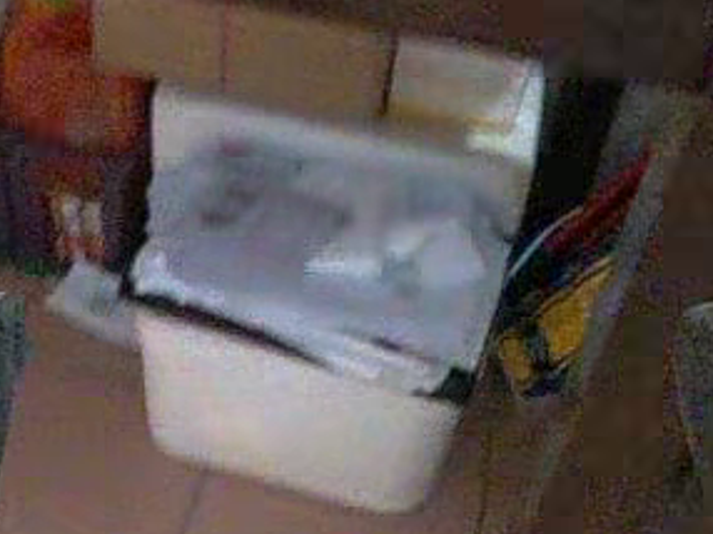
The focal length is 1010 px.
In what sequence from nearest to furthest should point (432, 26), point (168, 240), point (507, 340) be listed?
point (432, 26) < point (168, 240) < point (507, 340)

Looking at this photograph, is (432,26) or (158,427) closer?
(432,26)

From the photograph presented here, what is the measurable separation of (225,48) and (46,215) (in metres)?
0.336

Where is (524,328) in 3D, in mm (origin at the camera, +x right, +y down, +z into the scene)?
(169, 61, 1046)

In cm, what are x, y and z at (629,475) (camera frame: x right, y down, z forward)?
(15.8, 12.1, 60.5)

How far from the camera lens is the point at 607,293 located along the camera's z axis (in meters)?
0.574

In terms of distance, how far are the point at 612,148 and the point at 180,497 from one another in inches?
24.64

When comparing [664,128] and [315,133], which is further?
[315,133]

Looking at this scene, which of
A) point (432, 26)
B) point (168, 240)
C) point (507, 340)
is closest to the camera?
point (432, 26)

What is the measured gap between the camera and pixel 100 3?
975 mm

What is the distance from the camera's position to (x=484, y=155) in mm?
1005

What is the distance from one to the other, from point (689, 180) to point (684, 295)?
2.67 inches

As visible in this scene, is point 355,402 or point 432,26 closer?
point 432,26

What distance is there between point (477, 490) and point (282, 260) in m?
0.340

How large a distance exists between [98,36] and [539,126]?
0.506 metres

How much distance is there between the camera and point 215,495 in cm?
99.5

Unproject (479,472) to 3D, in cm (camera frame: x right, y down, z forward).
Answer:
(12.6, 21.2, 106.2)

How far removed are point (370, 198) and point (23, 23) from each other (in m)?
0.434

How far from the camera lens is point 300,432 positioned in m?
0.940

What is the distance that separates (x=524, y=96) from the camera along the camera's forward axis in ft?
3.346

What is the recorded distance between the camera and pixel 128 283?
87.4cm

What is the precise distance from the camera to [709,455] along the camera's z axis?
10.2 cm

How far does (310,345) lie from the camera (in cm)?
84.8
